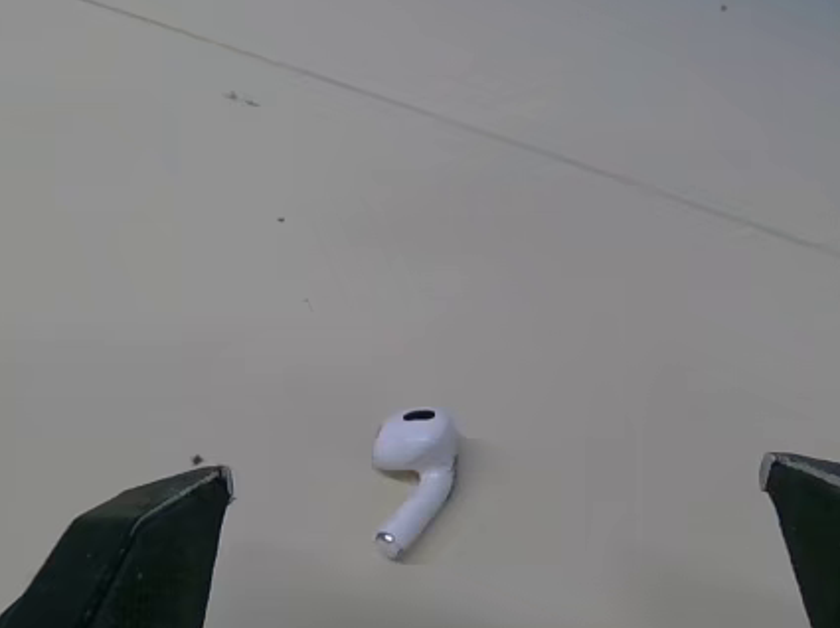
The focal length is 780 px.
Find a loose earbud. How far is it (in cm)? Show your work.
Location: (416, 465)
Endpoints: (416, 409), (416, 542)
Apparent size = 542 - 409 = 133 px
True size ~ 2.7 cm
Distance = focal length * true size / apparent size = 780 * 2.7 / 133 = 15.8 cm
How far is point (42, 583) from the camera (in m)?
0.07
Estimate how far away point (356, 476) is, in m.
0.17
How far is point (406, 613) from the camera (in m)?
0.14
